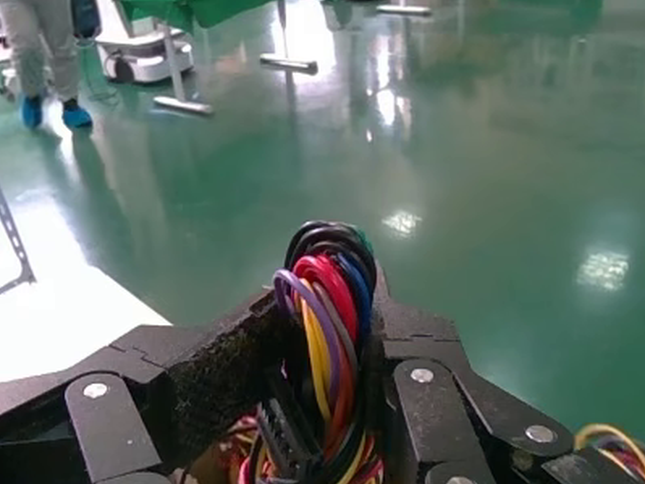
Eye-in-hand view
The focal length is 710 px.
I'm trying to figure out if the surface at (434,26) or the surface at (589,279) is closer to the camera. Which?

the surface at (589,279)

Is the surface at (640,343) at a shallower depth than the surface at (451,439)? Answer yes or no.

no

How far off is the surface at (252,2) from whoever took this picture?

~14.0 ft

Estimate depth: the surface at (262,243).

~8.9 ft

